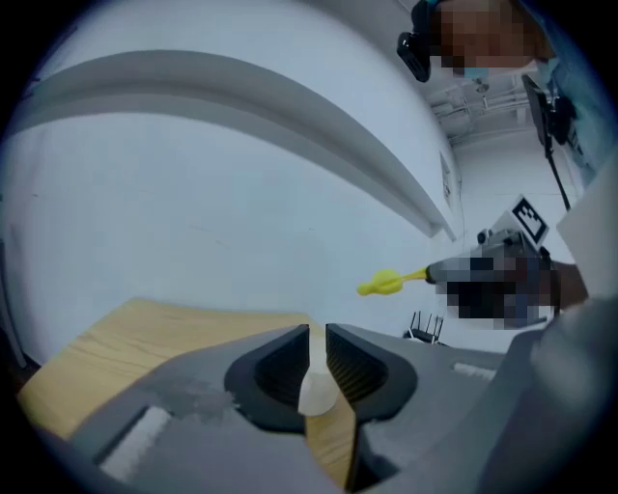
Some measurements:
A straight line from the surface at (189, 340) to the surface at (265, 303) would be 0.275 meters long.
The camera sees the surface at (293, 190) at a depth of 0.498 meters.
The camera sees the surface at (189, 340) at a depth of 0.225 meters.
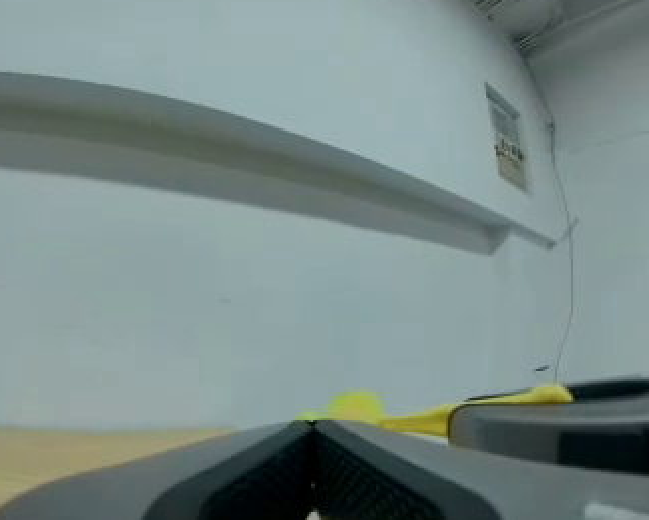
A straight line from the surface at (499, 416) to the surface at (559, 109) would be 2.640 meters long.
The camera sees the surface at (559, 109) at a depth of 1.817 meters.
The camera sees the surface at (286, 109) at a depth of 0.703 meters.
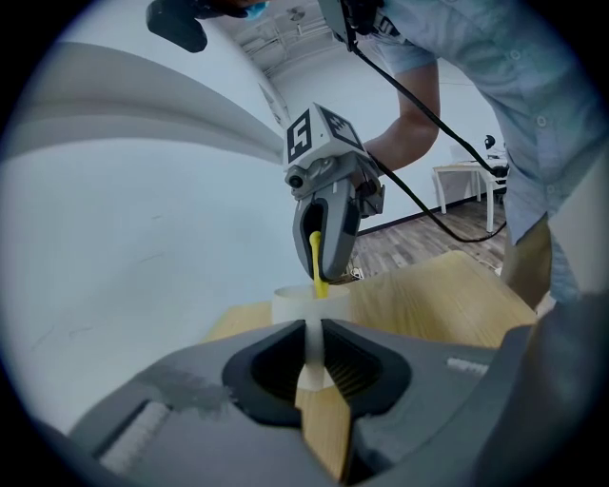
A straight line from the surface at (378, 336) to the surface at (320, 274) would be 0.074 meters long.
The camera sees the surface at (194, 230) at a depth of 0.369 meters.
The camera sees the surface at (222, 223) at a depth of 0.481 meters.
